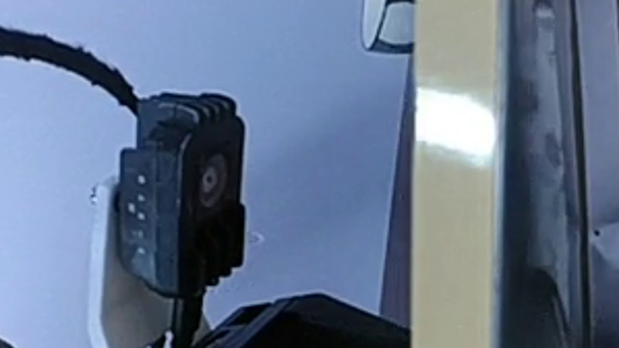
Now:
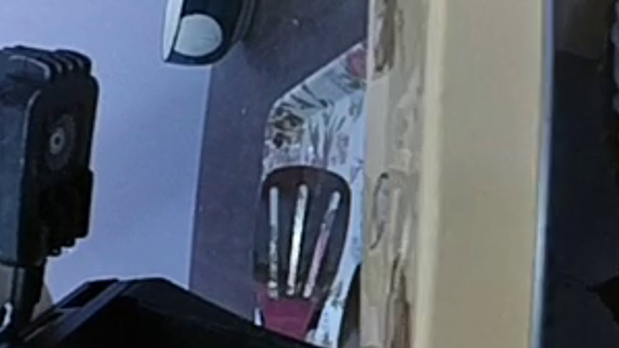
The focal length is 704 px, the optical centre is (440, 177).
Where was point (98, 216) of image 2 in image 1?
[293, 205]
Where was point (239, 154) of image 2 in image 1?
hidden
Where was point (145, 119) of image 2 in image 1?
[342, 107]
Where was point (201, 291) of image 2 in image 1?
[404, 280]
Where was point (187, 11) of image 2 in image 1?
out of view
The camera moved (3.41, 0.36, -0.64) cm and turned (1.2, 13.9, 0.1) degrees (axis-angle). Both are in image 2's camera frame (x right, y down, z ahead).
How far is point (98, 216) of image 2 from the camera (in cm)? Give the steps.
In image 1: (293, 205)
Lens distortion: too large to triangulate
Depth by eye ≈ 68.2 cm
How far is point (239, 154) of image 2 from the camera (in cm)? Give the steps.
In image 1: hidden, so can't triangulate
Depth by eye ≈ 53.4 cm
